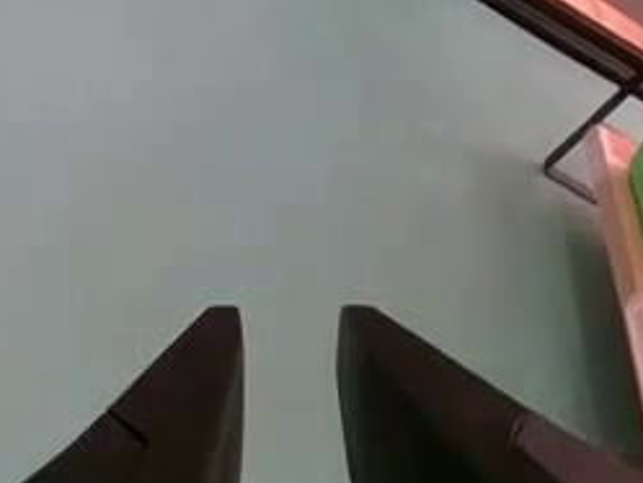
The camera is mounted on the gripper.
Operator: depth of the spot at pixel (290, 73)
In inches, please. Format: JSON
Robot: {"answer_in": 17}
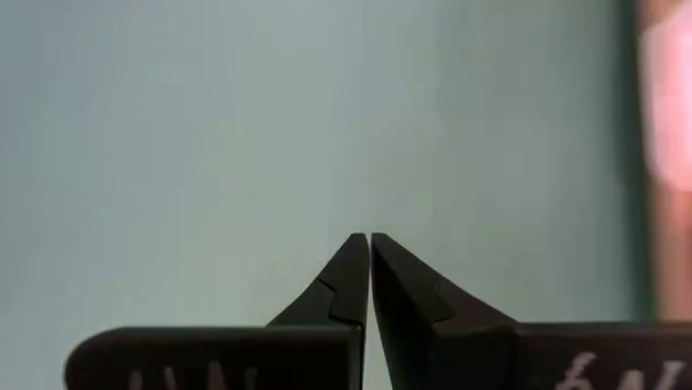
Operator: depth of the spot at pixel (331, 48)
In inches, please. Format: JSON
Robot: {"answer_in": 11}
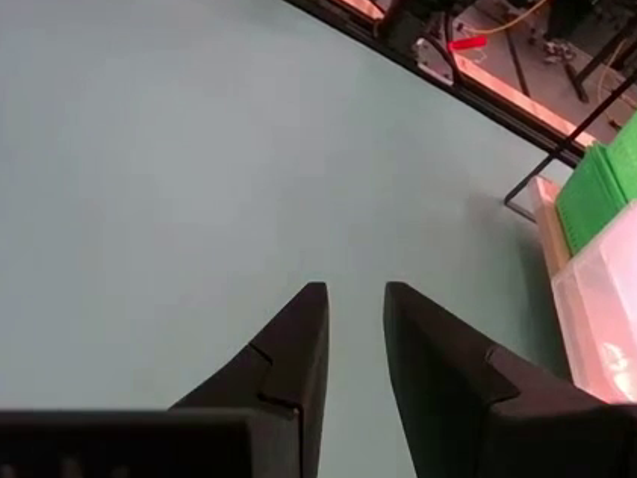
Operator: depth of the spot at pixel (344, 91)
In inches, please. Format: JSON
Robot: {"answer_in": 20}
